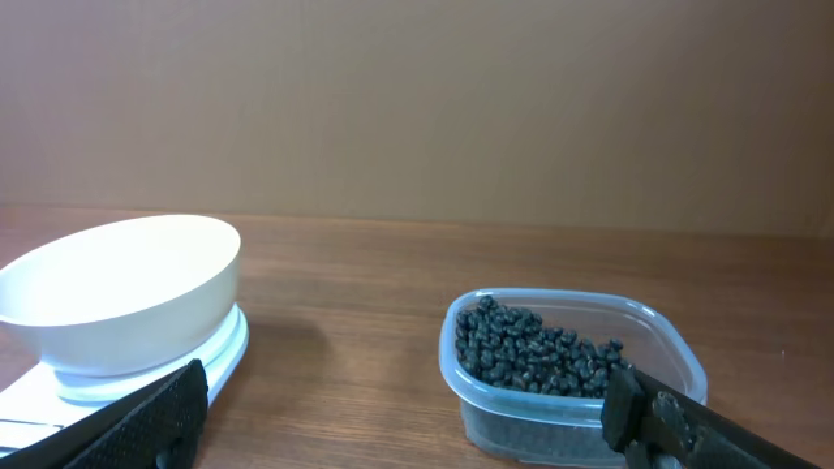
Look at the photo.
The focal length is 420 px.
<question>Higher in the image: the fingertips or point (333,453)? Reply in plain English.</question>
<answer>The fingertips are higher in the image.</answer>
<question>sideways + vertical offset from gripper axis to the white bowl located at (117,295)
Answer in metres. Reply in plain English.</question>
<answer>The alignment correction needed for the white bowl located at (117,295) in the gripper's own frame is 0.264 m to the left and 0.133 m down.</answer>
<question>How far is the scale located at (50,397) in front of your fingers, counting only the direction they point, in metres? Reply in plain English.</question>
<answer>The along-axis distance from the fingertips to the scale located at (50,397) works out to 0.151 m.</answer>
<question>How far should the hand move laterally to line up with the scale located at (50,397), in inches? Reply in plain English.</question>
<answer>To line the gripper up with the scale located at (50,397), it needs to move 10.3 in to the left.</answer>
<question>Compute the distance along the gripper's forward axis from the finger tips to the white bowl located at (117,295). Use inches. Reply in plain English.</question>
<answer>Along the gripper's pointing direction, the white bowl located at (117,295) lies ahead of the fingertips by 9.5 in.</answer>
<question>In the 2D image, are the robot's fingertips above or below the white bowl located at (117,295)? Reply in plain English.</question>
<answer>The robot's fingertips appear below the white bowl located at (117,295) in the 2D image.</answer>
